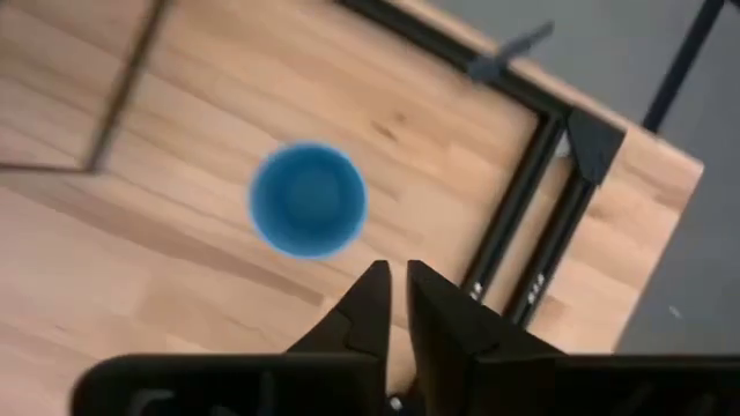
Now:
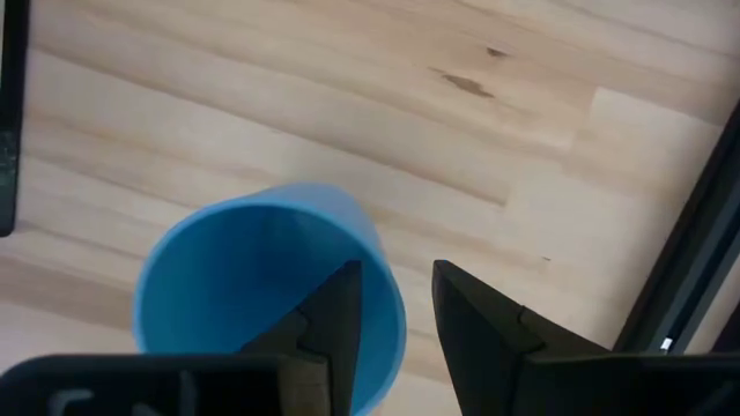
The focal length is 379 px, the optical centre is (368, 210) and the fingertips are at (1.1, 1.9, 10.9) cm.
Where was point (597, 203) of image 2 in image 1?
[449, 206]
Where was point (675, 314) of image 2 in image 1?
[482, 270]
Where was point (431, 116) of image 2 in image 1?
[362, 144]
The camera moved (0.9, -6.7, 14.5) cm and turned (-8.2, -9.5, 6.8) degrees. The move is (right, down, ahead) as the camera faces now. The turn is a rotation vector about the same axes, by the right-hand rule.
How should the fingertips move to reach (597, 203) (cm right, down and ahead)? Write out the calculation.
In image 1: (449, 206)
Lens distortion: small
Without the rotation = (449, 206) rotated by (8.2, 9.5, -6.8) degrees = (515, 135)
Parallax in x = 515 - 597 = -82 px
Pixels from centre = 515 - 368 = 147 px
Depth = (focal length × move right - pixels from centre × move ahead) / parallax = (379 × 0.9 - 147 × 14.5) / (-82) = (341.1 - 2131.5) / (-82) = -1790.4 / (-82) = 21.8 cm
Right of the camera = (x - centre x) × depth / focal length = (597 - 368) × 21.8 / 379 = 13.2 cm
Down from the camera = (y - centre y) × depth / focal length = (203 - 210) × 21.8 / 379 = -0.4 cm
From the fingertips = (right, down, depth) - fingertips = (13.2, -0.4, 21.8) - (1.1, 1.9, 10.9) = (12.1, -2.3, 10.9) cm
Is that point where the fingertips would close? no
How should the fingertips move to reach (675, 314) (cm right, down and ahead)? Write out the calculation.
In image 1: (482, 270)
Lens distortion: small
Without the rotation = (482, 270) rotated by (8.2, 9.5, -6.8) degrees = (557, 199)
Parallax in x = 557 - 675 = -118 px
Pixels from centre = 557 - 368 = 189 px
Depth = (focal length × move right - pixels from centre × move ahead) / parallax = (379 × 0.9 - 189 × 14.5) / (-118) = (341.1 - 2740.5) / (-118) = -2399.4 / (-118) = 20.3 cm
Right of the camera ≈ 16.7 cm
Down from the camera ≈ 5.7 cm
From the fingertips = (right, down, depth) - fingertips = (16.7, 5.7, 20.3) - (1.1, 1.9, 10.9) = (15.6, 3.8, 9.4) cm
Is that point where the fingertips would close? no
